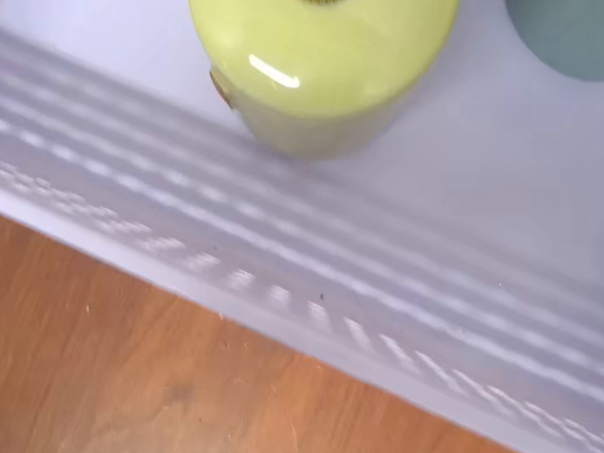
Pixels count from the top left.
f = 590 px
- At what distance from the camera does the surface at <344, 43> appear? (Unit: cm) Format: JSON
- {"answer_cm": 15.8}
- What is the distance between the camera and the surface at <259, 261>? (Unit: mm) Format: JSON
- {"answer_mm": 242}
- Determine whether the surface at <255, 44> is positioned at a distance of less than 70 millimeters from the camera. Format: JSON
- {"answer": false}
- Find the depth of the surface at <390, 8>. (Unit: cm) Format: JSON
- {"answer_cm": 15.7}
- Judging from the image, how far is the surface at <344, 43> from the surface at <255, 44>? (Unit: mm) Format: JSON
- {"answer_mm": 24}
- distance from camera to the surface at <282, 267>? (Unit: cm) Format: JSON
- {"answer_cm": 24.3}
